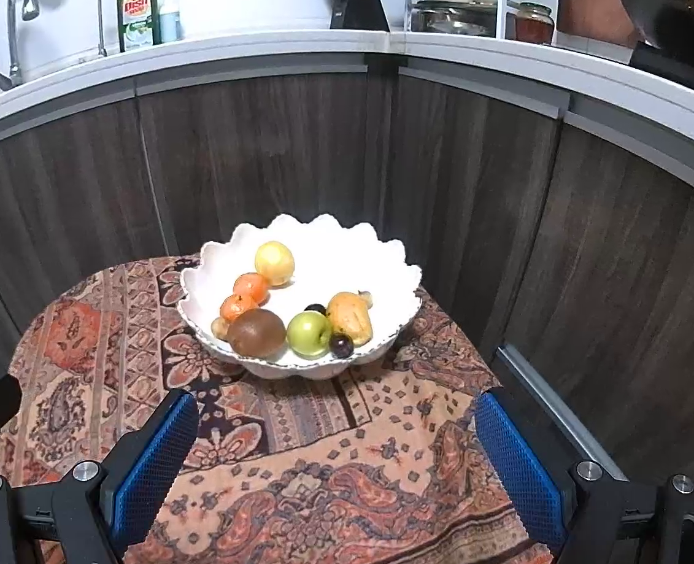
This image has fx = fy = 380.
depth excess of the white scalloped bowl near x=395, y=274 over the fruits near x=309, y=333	8.0 cm
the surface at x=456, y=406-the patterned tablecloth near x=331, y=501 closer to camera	the patterned tablecloth near x=331, y=501
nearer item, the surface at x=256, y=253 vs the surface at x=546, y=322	the surface at x=546, y=322
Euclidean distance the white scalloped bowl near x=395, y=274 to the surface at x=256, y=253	18.8 cm
